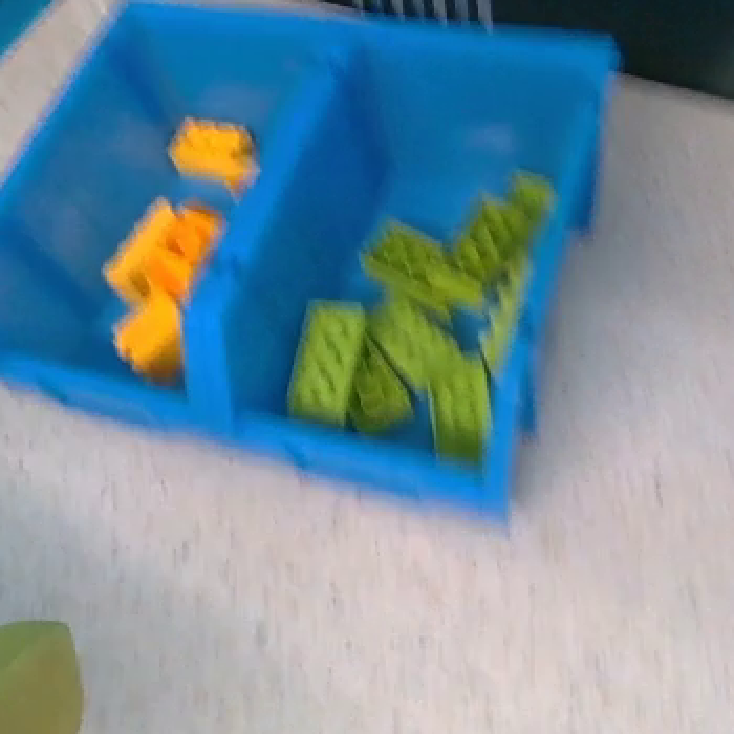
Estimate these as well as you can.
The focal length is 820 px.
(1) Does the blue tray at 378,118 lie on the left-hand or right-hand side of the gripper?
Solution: Left.
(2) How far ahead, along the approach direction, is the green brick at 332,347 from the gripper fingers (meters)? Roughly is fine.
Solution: 0.34 meters.
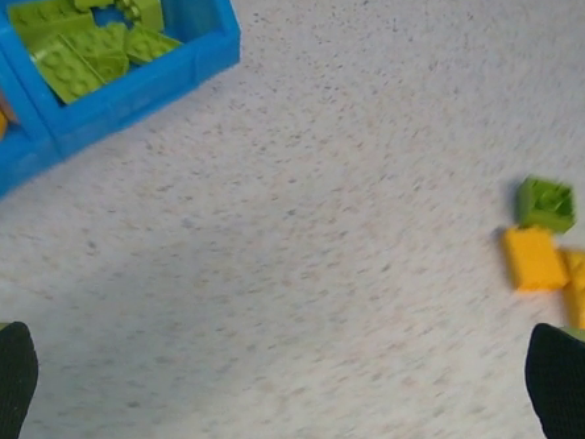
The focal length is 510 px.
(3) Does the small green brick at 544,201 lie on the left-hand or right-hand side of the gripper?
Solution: Right.
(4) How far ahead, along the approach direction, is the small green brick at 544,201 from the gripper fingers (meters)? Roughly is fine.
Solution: 0.25 meters.
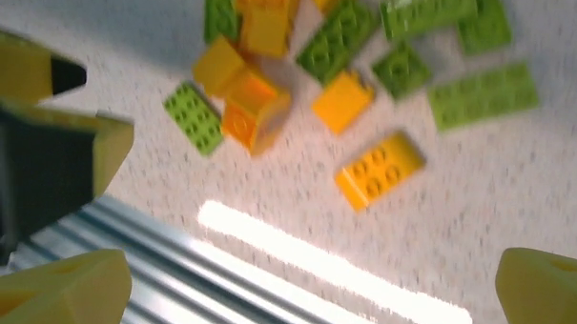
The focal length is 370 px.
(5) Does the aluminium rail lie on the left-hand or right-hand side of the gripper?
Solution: Left.
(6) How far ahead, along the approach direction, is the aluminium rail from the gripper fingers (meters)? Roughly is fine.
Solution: 0.15 meters.
